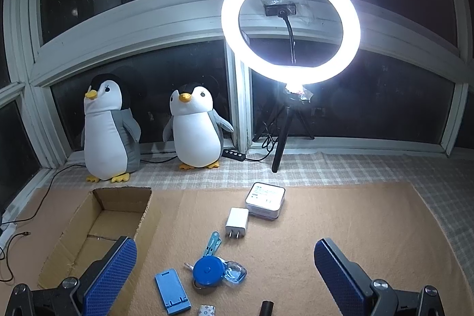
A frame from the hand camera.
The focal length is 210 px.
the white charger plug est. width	36 millimetres
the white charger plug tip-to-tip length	55 millimetres
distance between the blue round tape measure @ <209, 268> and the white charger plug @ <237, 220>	105 millimetres
